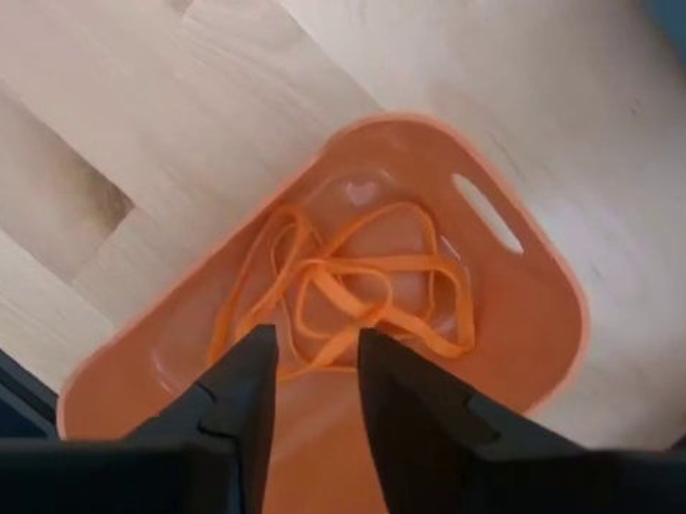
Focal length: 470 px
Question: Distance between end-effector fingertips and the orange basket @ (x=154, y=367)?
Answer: About 4.4 in straight-line.

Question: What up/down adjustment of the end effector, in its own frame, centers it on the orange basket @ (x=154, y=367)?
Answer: Shift 2.2 in down.

